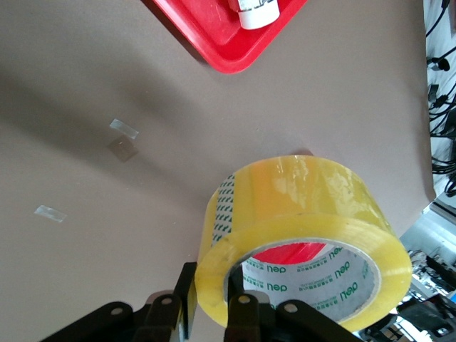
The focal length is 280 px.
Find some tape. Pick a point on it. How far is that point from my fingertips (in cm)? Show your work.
Where the fingertips would meet: pixel (212, 278), depth ≈ 16.4 cm
Tape: pixel (290, 201), depth ≈ 12.0 cm
Forward = object depth − fingertip depth = 12.0 − 16.4 = -4.4 cm
Right of the fingertips ≈ 3.6 cm
Down from the fingertips ≈ -5.0 cm
Total distance = √(forward² + right² + down²) = √((-4.4)² + 3.6² + (-5.0)²) = 7.6 cm
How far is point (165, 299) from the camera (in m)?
0.118
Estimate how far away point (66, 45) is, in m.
0.236
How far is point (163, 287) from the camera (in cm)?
49.0
